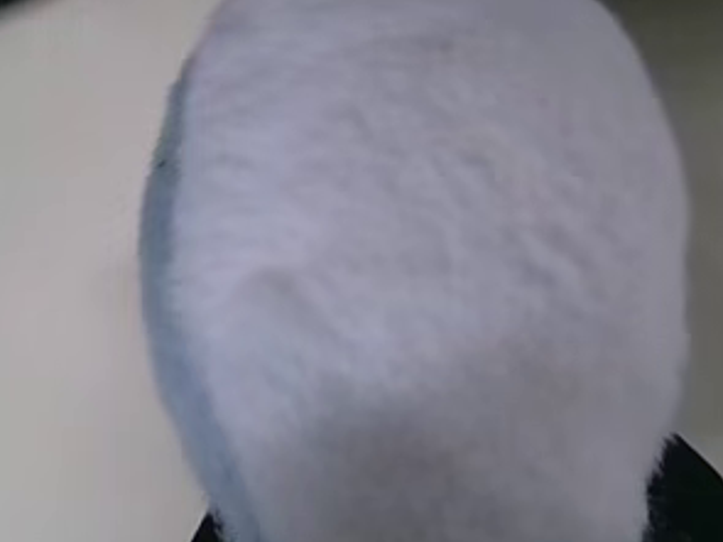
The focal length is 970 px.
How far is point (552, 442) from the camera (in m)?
0.06
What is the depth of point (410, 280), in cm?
6.1
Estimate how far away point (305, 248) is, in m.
0.06
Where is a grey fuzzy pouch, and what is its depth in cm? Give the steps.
Pixel: (410, 317)
Edge pixels: (155, 370), (684, 359)
Span in pixels = √((684 - 155)² + (370 - 359)²) = 529 px
Real span ≈ 3.6 cm
Distance = focal length · real span / span in pixels = 970 · 3.6 / 529 = 6.6 cm
